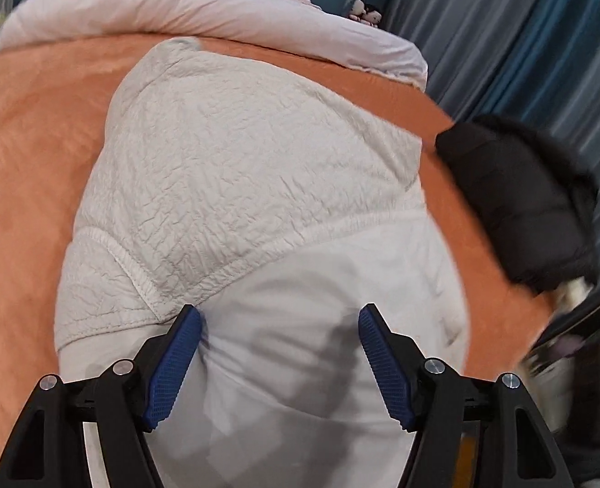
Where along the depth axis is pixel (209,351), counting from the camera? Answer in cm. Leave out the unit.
11.8
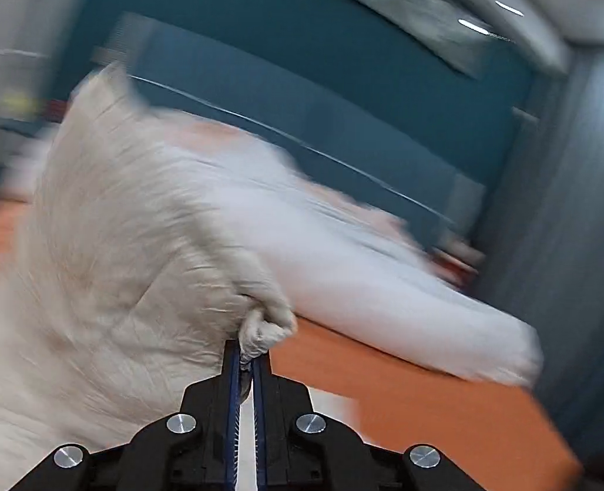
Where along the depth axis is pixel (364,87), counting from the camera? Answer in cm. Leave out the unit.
163.2
